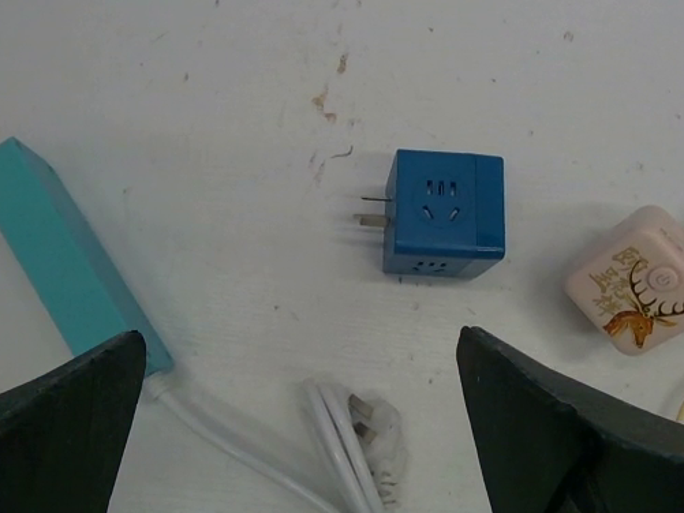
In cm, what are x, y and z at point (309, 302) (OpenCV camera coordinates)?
(-2.0, 2.8, 32.6)

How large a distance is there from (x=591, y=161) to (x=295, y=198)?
0.649ft

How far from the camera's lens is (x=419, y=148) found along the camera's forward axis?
1.155ft

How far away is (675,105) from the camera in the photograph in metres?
0.365

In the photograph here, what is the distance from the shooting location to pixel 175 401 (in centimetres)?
28.6

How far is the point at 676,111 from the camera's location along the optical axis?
1.196 feet

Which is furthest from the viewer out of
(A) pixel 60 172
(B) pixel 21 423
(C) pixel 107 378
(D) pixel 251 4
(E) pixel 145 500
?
(D) pixel 251 4

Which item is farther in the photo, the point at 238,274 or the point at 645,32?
the point at 645,32

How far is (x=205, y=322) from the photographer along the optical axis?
32.1 cm

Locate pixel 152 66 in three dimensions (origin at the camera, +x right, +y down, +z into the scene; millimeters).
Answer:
(-131, -131, 361)

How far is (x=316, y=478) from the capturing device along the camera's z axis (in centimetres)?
30.2

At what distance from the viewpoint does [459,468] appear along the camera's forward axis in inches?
12.06

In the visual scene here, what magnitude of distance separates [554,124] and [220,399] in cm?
28.0

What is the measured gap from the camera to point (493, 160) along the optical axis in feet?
0.944

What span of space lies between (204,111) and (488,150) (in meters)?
0.191

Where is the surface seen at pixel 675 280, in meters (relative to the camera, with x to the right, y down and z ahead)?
(0.163, 0.012, 0.261)

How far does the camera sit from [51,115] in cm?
35.0

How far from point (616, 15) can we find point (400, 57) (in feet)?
0.531

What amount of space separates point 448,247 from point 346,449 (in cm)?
11.4

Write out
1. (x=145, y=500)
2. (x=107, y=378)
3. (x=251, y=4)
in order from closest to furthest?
(x=107, y=378)
(x=145, y=500)
(x=251, y=4)

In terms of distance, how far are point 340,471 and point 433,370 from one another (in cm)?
8.7

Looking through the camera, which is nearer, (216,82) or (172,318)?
(172,318)
